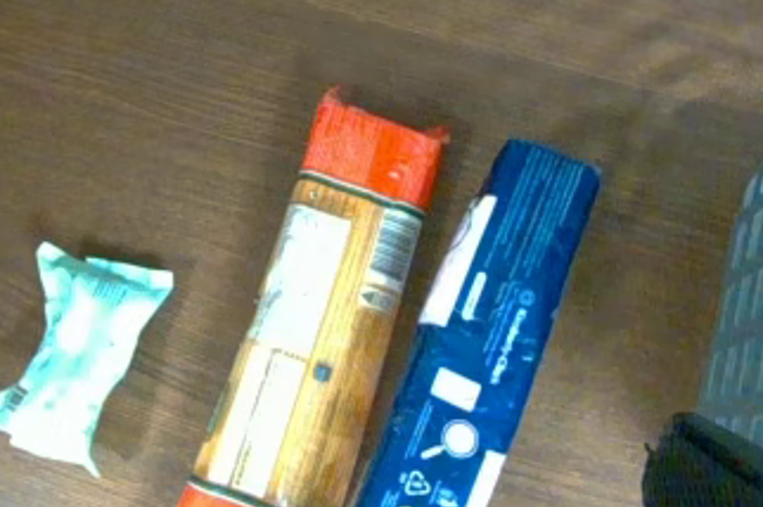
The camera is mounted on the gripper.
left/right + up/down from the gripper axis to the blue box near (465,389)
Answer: Right: 91 mm, then down: 183 mm
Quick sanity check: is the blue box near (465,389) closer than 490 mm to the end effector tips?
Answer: Yep
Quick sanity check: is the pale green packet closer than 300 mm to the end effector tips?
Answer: Nope
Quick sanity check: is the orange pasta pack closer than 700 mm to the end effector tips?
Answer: Yep
